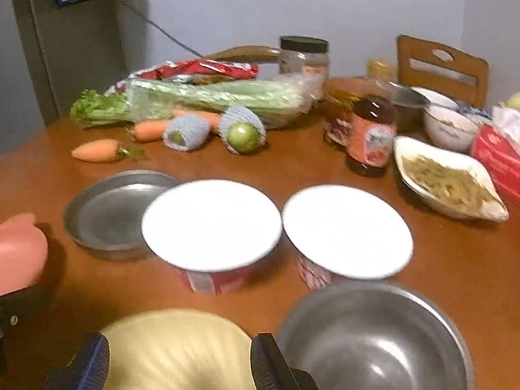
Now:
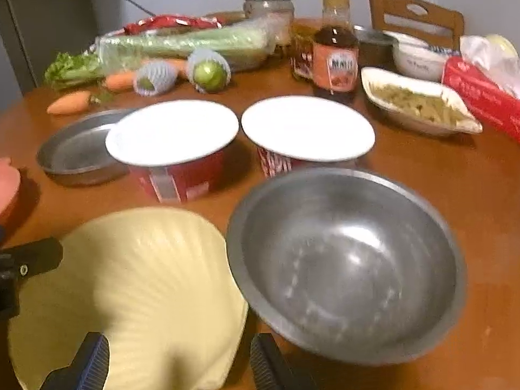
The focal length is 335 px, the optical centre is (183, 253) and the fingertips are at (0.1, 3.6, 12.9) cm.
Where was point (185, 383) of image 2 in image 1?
out of view
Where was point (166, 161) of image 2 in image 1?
[208, 267]
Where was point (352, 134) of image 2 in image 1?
[390, 244]
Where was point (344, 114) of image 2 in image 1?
[382, 213]
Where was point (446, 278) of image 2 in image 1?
out of view
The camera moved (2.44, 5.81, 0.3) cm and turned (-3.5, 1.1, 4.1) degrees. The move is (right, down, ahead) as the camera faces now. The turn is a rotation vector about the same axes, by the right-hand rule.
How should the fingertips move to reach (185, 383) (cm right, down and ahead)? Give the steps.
Match in image 1: out of view, so can't triangulate
Estimated depth ≈ 16.4 cm
Right of the camera ≈ 0.1 cm
Down from the camera ≈ 6.7 cm
From the fingertips = (right, down, depth) − fingertips = (0.1, 6.7, 16.4) − (0.1, 3.6, 12.9) = (0.0, 3.1, 3.5) cm
Is that point where the fingertips would close? no
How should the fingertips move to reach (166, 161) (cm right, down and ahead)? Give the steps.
Match in image 1: (208, 267)
Lens distortion: small
Corrected for the turn = (208, 267) rotated by (3.5, -1.1, -4.1) degrees = (202, 245)
Disparity in y = 245 − 161 = 84 px
Pixels from centre = 245 − 253 = -8 px
Depth = (focal length × move down − pixels from centre × move ahead) ÷ disparity = (335 × 5.81 − (-8) × 0.3) ÷ 84 = (1946.35 − (-2.4)) ÷ 84 = 1948.75 ÷ 84 = 23.2 cm
Right of the camera = (x − centre x) × depth ÷ focal length = (166 − 183) × 23.2 ÷ 335 = -1.2 cm
Down from the camera = (y − centre y) × depth ÷ focal length = (161 − 253) × 23.2 ÷ 335 = -6.4 cm
From the fingertips = (right, down, depth) − fingertips = (-1.2, -6.4, 23.2) − (0.1, 3.6, 12.9) = (-1.3, -10.0, 10.3) cm
Is that point where the fingertips would close? no
